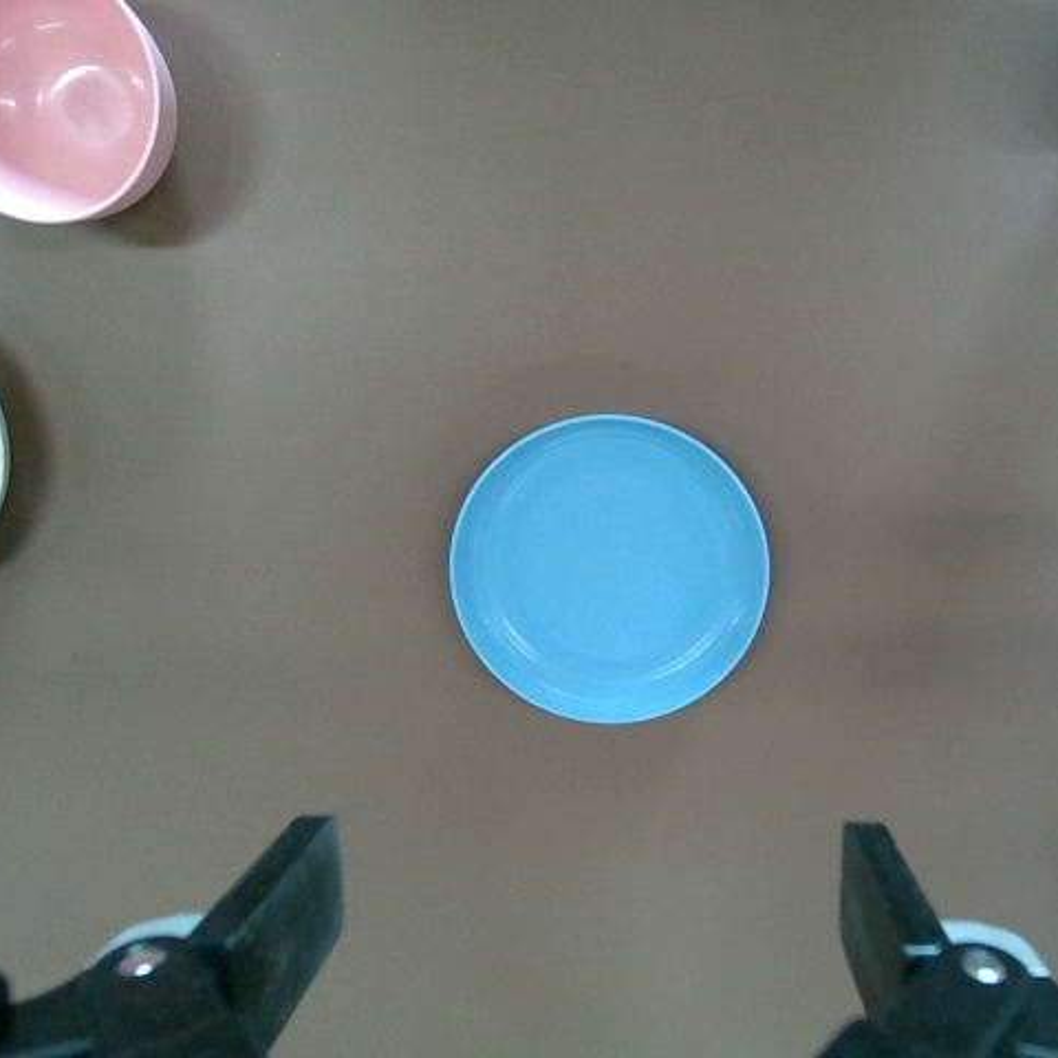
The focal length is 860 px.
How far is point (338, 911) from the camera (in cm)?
15.1
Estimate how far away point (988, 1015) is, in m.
0.095
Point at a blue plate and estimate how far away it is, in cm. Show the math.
Position in the image: (609, 556)
Edges: (450, 568), (768, 568)
Apparent size = 768 - 450 = 318 px
Real size: about 19.9 cm
Distance = focal length * real size / apparent size = 860 * 19.9 / 318 = 53.8 cm
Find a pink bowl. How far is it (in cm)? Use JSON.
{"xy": [60, 93], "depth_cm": 48.8}
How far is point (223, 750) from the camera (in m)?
0.584
